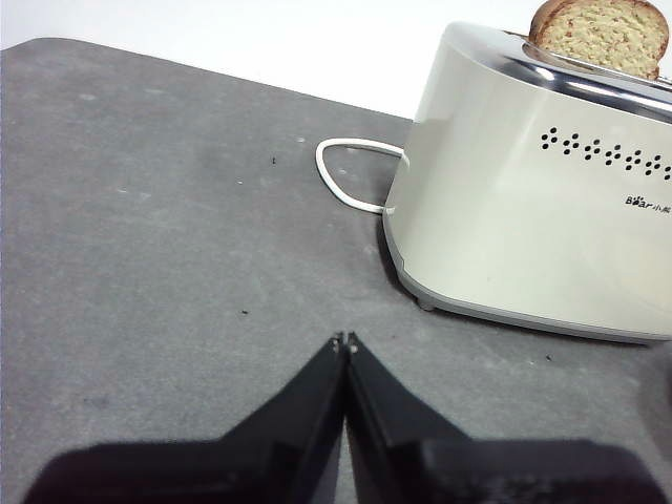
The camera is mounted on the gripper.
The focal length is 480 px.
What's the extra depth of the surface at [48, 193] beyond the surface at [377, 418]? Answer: 27.4 cm
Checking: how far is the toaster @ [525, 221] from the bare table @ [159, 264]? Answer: 24.2 cm
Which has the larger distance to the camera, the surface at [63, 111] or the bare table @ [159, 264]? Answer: The surface at [63, 111]
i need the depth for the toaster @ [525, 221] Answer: 29.9 cm
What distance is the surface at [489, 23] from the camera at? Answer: 70.6 cm
